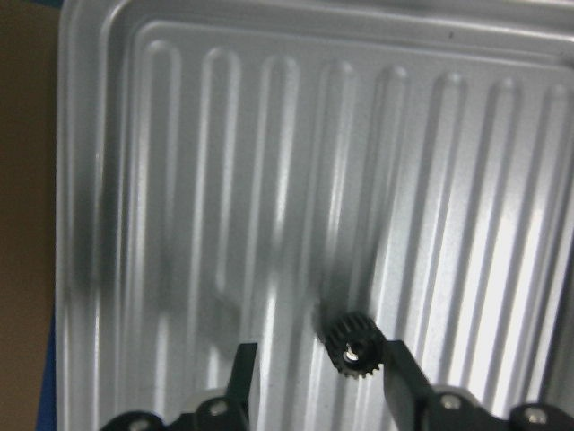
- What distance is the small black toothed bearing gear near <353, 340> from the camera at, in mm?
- Around 152 mm.
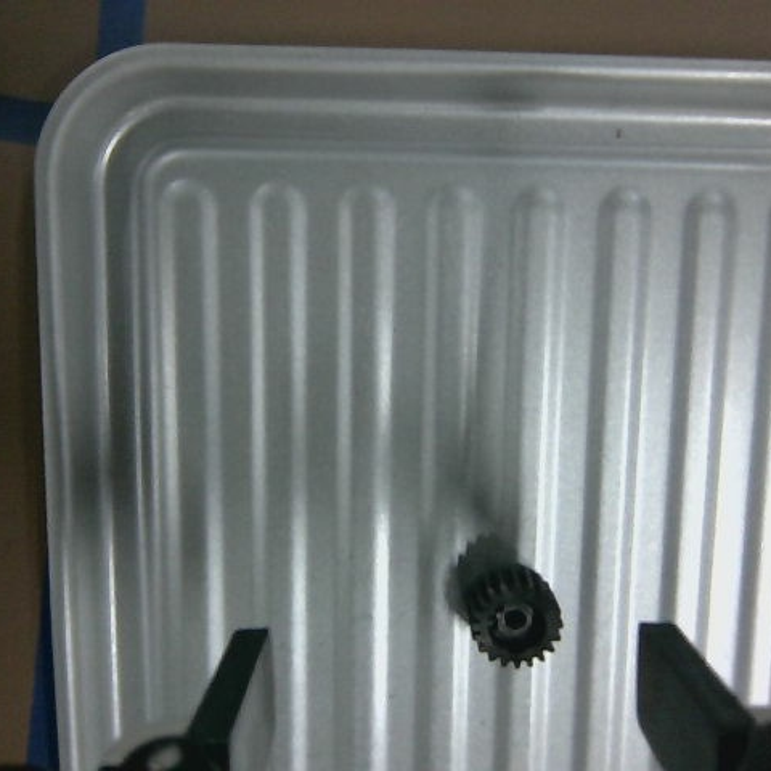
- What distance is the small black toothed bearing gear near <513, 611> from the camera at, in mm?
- Around 178 mm.
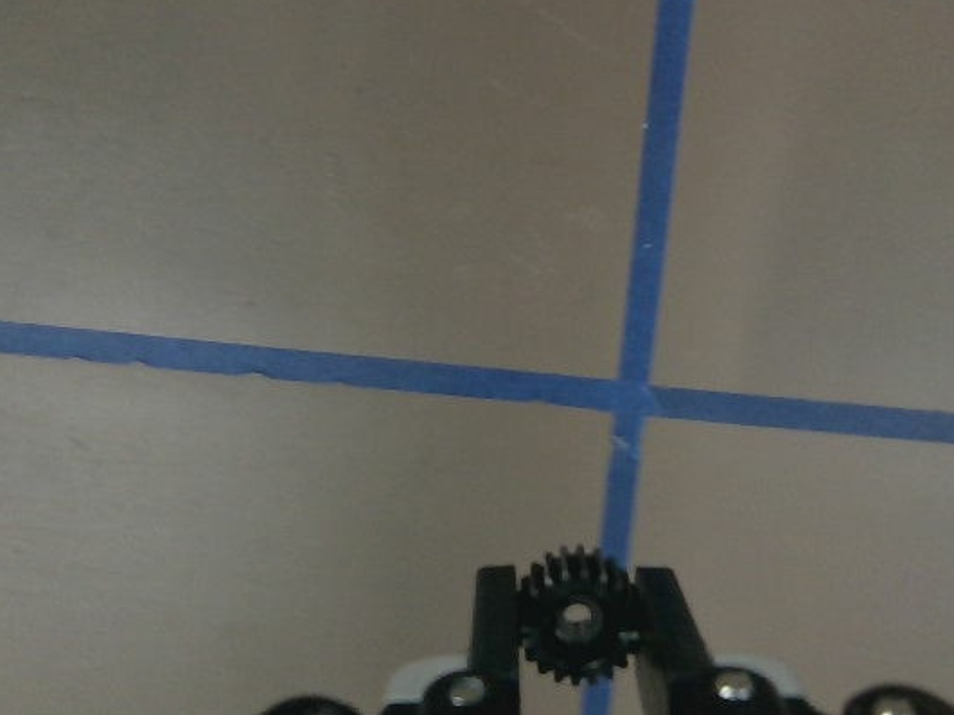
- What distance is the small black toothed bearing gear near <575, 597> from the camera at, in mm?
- Around 142 mm.
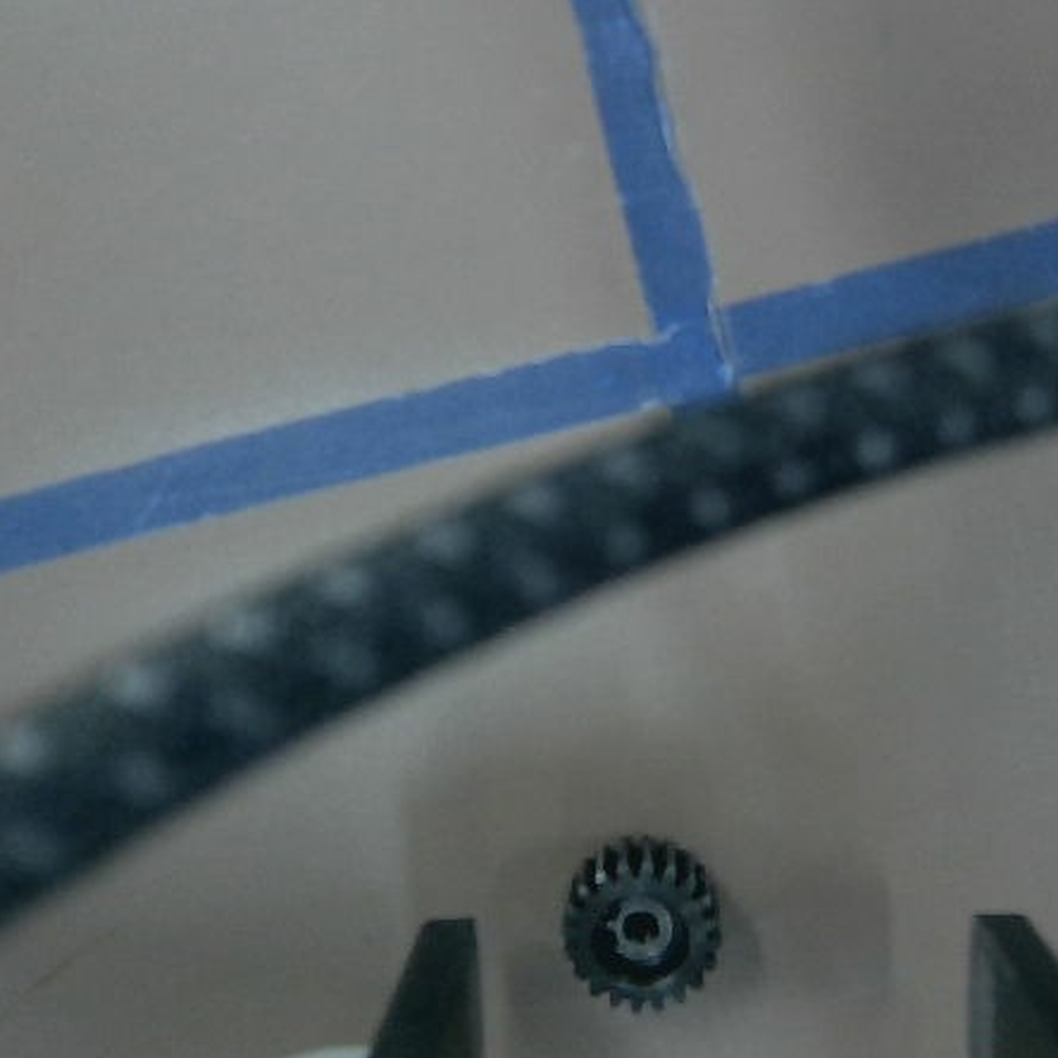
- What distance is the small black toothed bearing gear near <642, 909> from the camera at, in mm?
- Around 152 mm.
